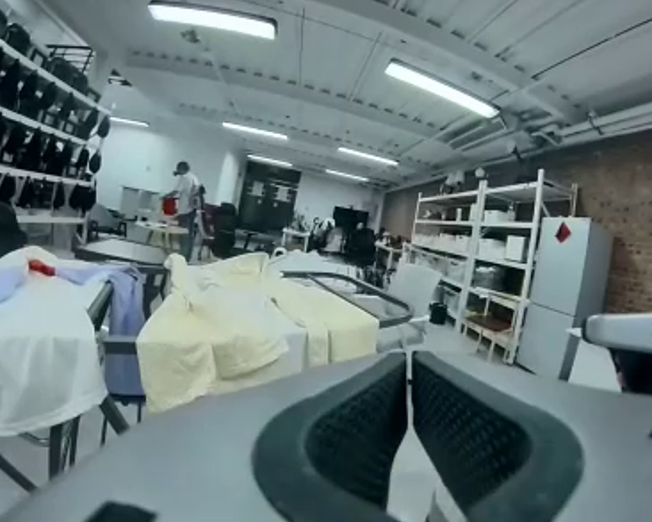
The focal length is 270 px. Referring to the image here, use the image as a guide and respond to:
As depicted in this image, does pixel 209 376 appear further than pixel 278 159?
No

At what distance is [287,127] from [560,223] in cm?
469.2

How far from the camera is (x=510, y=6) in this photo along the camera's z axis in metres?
1.066

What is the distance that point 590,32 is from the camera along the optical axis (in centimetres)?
88.5

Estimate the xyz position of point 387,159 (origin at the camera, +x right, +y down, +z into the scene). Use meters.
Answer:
(1.097, -1.904, 4.682)

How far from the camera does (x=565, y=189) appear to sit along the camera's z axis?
2018 millimetres

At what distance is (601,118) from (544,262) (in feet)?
5.052

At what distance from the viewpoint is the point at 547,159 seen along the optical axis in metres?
2.458

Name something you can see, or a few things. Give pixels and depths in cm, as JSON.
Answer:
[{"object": "yellow garment", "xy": [243, 326], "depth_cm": 47.3}]

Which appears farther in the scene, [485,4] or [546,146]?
[546,146]

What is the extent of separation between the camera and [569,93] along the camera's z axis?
1656 millimetres

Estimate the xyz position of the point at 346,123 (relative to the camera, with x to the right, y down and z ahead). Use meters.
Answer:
(0.268, -2.372, 4.298)

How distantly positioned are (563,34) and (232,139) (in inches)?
215.42

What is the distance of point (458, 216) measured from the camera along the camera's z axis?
3.472 m

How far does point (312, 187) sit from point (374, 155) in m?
1.545

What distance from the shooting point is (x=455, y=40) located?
1.607 metres

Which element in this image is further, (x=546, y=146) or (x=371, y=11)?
(x=546, y=146)

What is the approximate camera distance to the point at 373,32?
1923 mm
